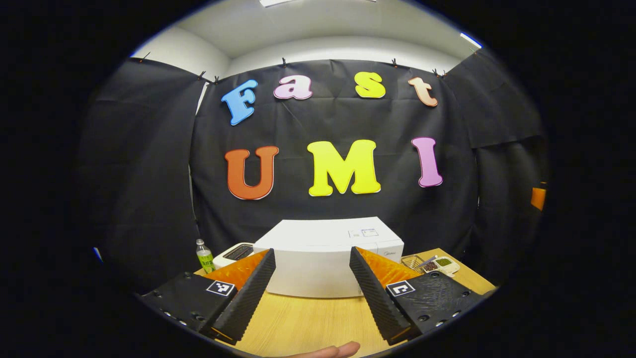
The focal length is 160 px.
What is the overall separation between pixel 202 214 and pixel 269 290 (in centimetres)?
62.5

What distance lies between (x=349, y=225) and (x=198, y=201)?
0.79 meters

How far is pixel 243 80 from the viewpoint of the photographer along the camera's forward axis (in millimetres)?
751

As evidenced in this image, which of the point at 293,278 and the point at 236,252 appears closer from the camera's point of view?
the point at 293,278

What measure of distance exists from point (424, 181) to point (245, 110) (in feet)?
3.45

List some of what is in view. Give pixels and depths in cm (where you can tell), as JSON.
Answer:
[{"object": "wooden bench", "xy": [308, 323]}, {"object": "white divided dish", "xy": [441, 265]}, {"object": "white toaster", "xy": [233, 253], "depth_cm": 41.7}, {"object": "wire basket", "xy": [414, 262]}, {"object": "small green bottle", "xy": [204, 256], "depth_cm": 37.8}]

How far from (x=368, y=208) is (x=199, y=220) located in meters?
0.90

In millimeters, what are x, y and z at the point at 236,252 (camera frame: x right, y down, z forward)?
(-273, 278, 432)

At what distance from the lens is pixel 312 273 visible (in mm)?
334

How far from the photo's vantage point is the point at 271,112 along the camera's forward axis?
2.458 ft

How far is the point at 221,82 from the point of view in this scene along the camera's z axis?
742 mm

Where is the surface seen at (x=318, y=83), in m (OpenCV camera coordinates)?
(0.010, -0.640, 0.752)

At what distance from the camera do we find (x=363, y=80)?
2.414 ft

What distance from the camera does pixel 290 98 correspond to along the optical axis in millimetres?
752

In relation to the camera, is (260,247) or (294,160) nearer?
(260,247)

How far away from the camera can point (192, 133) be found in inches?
26.11

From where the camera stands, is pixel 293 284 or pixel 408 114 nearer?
pixel 293 284

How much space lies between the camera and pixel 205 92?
2.314 feet
